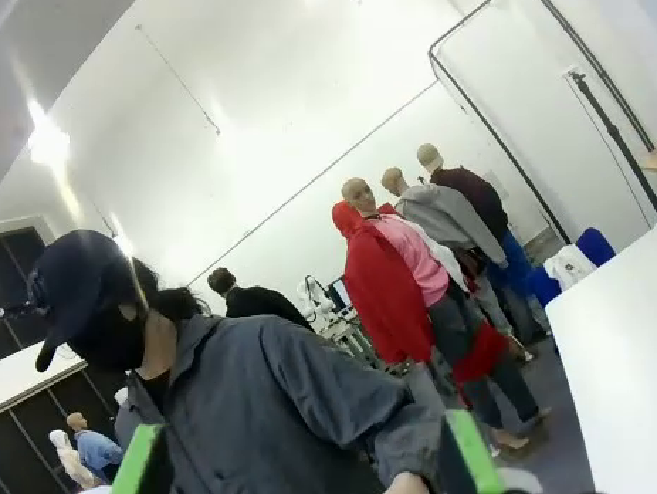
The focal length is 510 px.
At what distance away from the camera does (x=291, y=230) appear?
19.717 feet

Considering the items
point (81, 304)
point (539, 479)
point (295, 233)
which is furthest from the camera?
point (295, 233)

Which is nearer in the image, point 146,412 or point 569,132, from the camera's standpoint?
point 146,412

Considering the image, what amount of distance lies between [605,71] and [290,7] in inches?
131.67

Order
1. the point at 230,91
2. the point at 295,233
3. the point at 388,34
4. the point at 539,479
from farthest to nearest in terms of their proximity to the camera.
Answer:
1. the point at 295,233
2. the point at 230,91
3. the point at 388,34
4. the point at 539,479

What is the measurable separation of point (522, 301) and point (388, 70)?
9.748ft

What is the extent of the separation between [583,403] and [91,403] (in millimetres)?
7388

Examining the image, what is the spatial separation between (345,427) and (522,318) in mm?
2984

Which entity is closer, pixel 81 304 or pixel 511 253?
pixel 81 304

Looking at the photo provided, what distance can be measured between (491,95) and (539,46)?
1.734 ft

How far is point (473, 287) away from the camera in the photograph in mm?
3134

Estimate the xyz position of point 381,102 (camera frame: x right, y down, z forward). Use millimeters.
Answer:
(578, -1549, 5352)

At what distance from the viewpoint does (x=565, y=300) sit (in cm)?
147.8

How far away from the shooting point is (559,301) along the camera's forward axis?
4.970ft

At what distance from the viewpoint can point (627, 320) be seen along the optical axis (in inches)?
42.58

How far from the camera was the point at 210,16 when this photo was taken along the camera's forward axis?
5265 millimetres

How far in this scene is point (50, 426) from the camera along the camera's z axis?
20.441 feet

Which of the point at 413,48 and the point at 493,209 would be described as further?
the point at 413,48

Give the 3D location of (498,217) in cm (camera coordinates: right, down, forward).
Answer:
(113.6, -20.3, 328.7)

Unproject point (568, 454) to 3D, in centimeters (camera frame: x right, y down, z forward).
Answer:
(114.9, 94.6, 208.8)

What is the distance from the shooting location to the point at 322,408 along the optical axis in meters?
0.75

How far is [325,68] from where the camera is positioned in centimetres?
531.7

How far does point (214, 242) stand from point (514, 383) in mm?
4463
